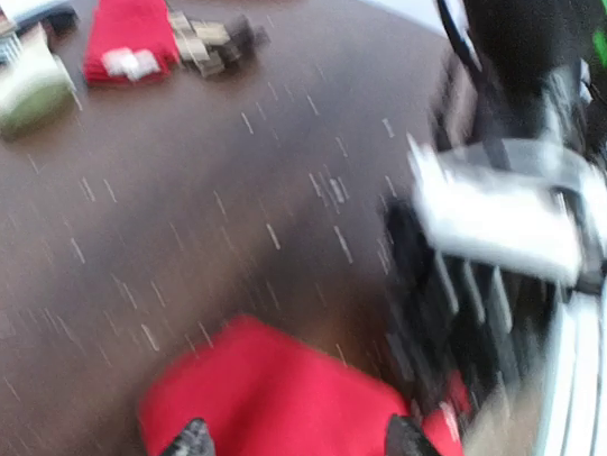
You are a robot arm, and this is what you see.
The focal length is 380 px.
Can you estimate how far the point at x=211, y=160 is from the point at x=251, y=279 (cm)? 9.6 cm
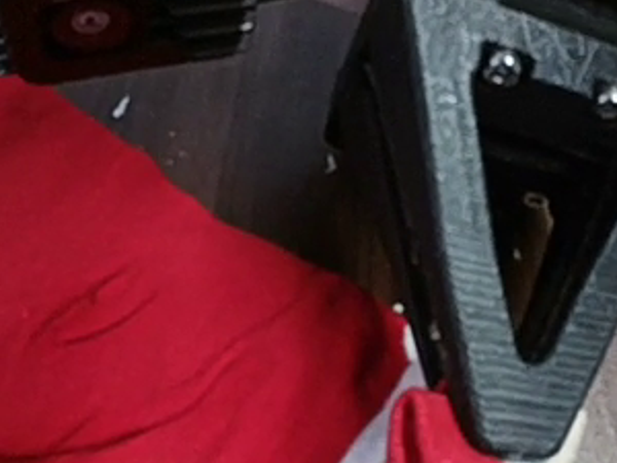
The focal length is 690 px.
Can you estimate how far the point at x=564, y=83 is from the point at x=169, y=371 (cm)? 9.8 cm
